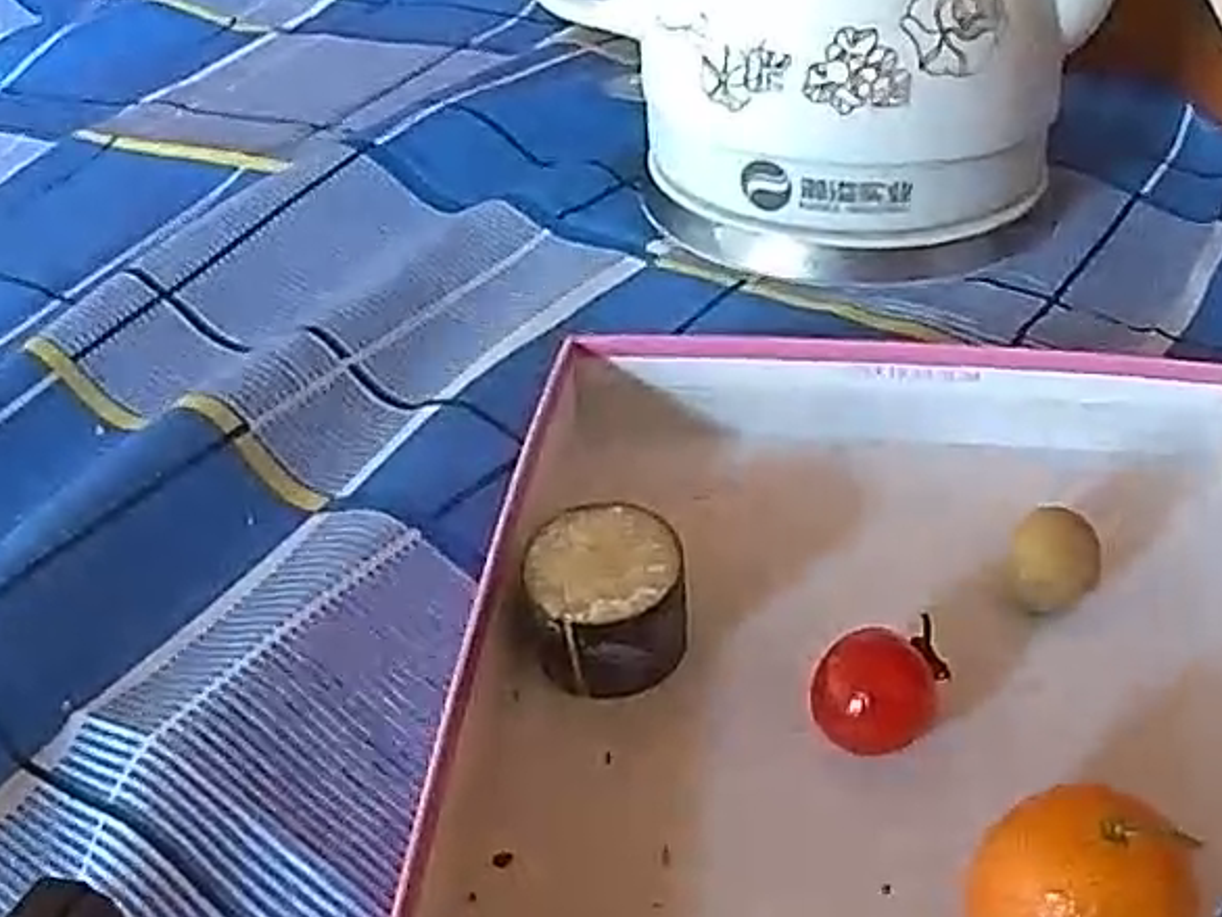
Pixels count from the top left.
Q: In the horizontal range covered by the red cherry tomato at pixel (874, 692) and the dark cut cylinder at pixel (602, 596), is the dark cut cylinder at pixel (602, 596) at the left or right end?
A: left
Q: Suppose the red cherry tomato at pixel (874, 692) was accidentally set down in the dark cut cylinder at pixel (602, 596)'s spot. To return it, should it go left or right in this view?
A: right
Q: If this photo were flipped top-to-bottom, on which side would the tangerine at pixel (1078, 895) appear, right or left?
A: right
